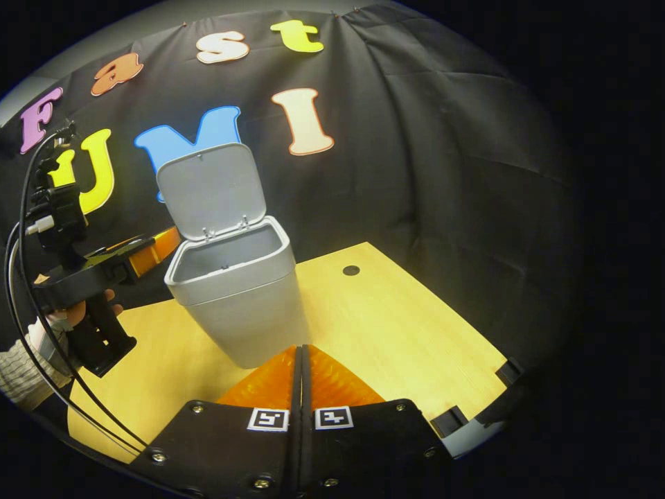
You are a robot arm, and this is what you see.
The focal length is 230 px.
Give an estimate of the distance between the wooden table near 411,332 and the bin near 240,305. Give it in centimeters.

38.6 cm.

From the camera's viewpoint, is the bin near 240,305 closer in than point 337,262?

Yes.

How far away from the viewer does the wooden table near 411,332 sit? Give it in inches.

18.3 in.

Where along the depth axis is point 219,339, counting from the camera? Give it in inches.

12.8 in.

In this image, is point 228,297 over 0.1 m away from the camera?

Yes.

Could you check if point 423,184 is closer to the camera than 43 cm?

No.

